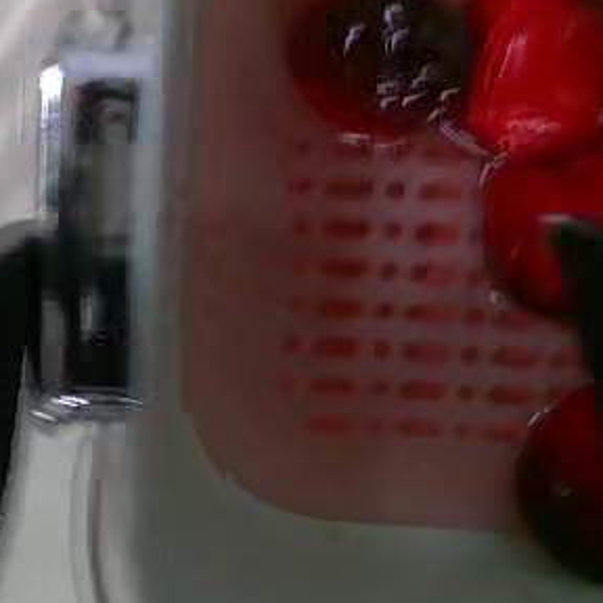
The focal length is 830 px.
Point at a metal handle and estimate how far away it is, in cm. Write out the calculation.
Location: (88, 84)
Opposite edges: (83, 420), (96, 50)
Size in pixels = √((96 − 83)² + (420 − 50)²) = 370 px
True size ≈ 4.3 cm
Distance from the camera = focal length × true size / size in pixels = 830 × 4.3 / 370 = 9.6 cm
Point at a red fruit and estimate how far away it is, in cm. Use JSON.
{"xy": [549, 88], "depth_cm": 14.1}
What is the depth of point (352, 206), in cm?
15.4
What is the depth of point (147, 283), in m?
0.095
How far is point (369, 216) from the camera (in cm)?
15.4
